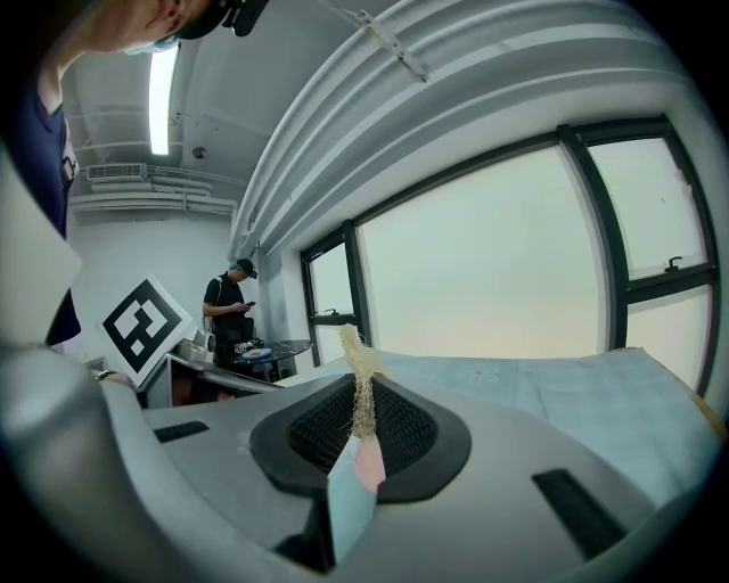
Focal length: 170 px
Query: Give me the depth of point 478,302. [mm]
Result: 899 mm
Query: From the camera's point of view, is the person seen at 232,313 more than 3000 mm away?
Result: no
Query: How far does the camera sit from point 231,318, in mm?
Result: 1417 mm
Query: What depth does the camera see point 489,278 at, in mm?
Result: 853 mm
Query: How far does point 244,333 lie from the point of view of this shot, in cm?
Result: 149.6 cm
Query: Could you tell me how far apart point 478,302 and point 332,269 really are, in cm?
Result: 142.1 cm
